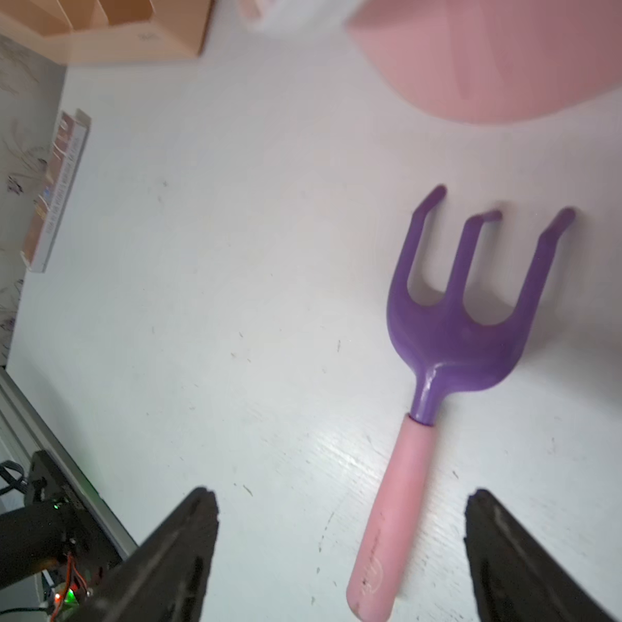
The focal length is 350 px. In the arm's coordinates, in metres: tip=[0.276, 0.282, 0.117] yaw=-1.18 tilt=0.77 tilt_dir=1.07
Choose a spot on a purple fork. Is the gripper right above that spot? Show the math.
Purple fork: at (460, 355)
Going straight down, the gripper lands at: (431, 438)
Gap right in the image ≈ 0.016 m
Gap up in the image ≈ 0.038 m
Image right, in the arm's axes = (cos(yaw), sin(yaw)) = (cos(-1.18), sin(-1.18)) = (0.381, -0.925)
Image up, in the arm's axes = (-sin(yaw), cos(yaw)) = (0.925, 0.381)
Move = gap right × image right + gap up × image up = 0.016 × (0.381, -0.925) + 0.038 × (0.925, 0.381) = (0.041, 0.000) m
Goal = tip + move = (0.276, 0.282) + (0.041, 0.000) = (0.317, 0.282) m
Distance to move = √(0.041² + 0.000²) = 0.041 m
Lined up (within 0.02 m)? 0.041 ≥ 0.02, so no
